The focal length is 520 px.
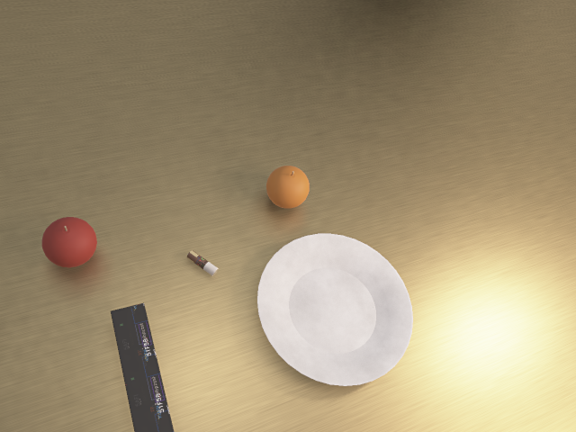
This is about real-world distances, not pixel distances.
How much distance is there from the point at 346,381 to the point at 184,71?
646mm

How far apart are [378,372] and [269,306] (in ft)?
0.597

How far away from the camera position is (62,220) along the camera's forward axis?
2.351ft

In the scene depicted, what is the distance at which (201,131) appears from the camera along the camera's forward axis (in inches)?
36.52

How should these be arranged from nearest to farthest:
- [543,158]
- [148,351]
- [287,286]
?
[148,351]
[287,286]
[543,158]

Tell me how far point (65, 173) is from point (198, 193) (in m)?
0.213

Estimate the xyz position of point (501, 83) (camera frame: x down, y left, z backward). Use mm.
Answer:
(-304, -490, -1181)

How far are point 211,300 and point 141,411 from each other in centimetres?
18.8

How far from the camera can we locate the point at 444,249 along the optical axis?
901mm

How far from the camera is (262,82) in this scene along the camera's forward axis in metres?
1.025

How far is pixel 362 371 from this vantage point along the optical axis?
0.737 m

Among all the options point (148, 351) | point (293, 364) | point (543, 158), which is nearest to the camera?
point (148, 351)

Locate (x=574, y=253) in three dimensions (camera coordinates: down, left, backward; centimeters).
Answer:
(6.9, -53.3, -95.8)

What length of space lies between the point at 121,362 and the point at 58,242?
0.184 m

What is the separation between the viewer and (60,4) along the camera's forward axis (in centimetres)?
102.3

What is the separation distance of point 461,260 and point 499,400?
234 millimetres

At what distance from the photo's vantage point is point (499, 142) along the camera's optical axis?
1.075 metres

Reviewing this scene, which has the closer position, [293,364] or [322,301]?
[293,364]

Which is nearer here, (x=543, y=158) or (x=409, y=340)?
(x=409, y=340)

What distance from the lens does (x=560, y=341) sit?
851 mm

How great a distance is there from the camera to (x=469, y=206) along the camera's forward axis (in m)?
0.965

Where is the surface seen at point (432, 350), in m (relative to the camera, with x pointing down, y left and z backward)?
(0.208, -0.223, -0.795)
